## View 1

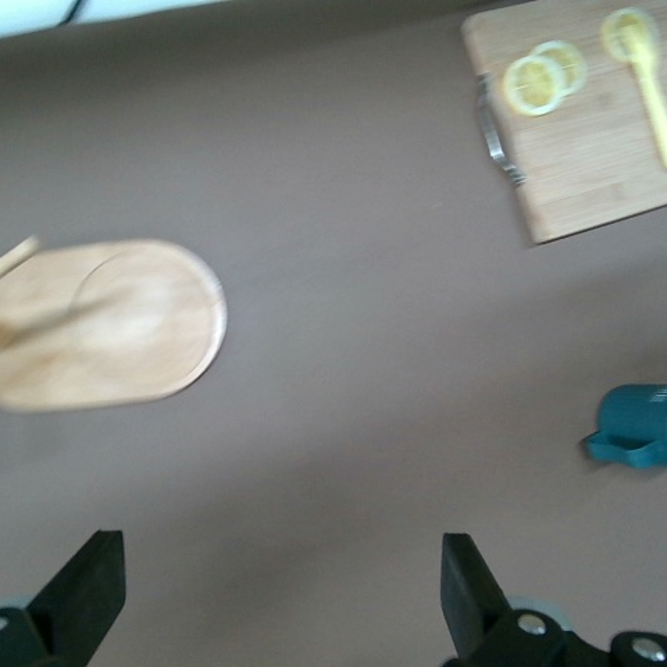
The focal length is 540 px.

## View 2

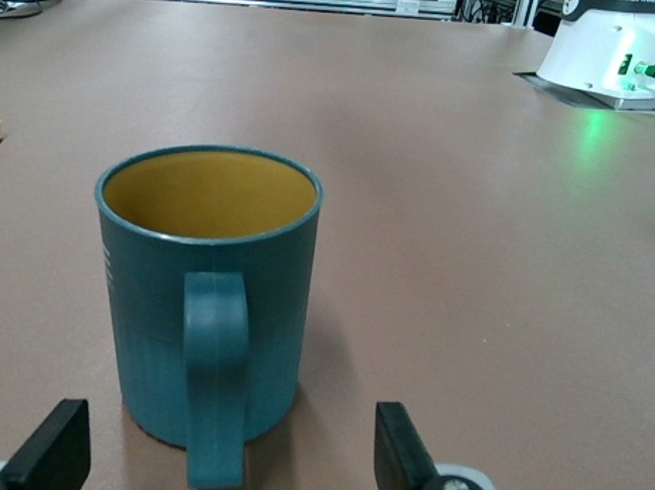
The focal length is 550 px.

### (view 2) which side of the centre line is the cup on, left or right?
Left.

